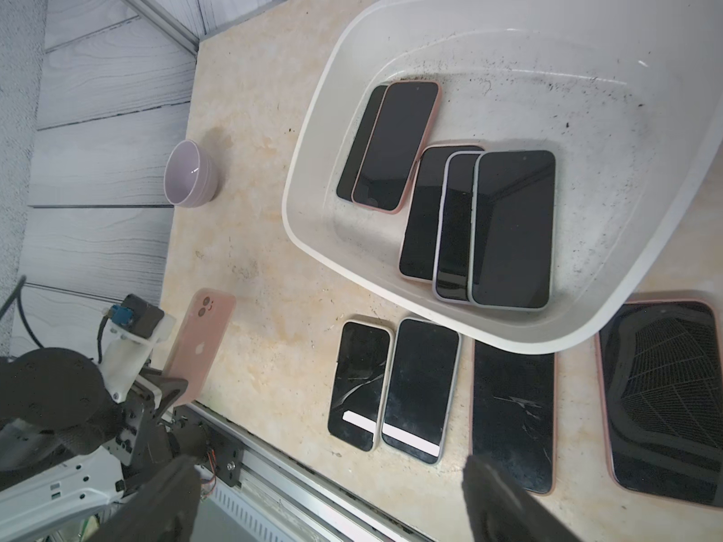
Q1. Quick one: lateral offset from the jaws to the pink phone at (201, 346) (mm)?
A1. Left: 165 mm

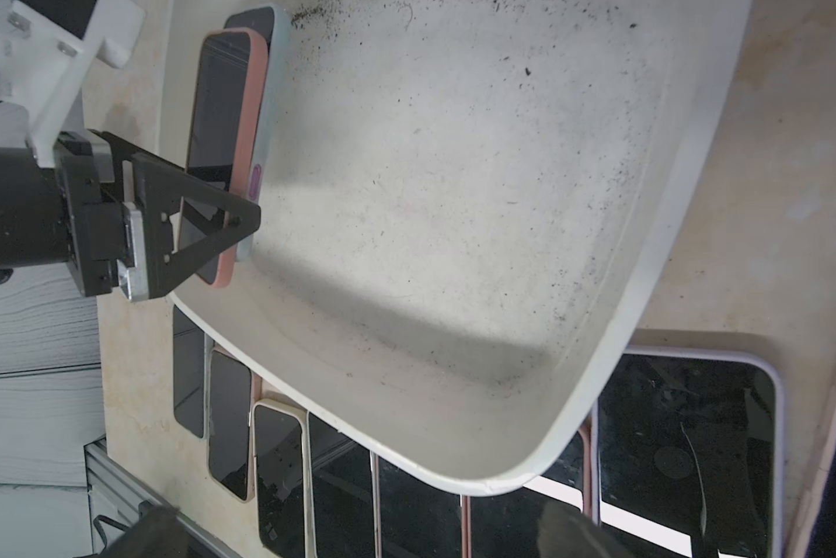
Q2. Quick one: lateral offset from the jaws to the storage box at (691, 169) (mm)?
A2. Right: 114 mm

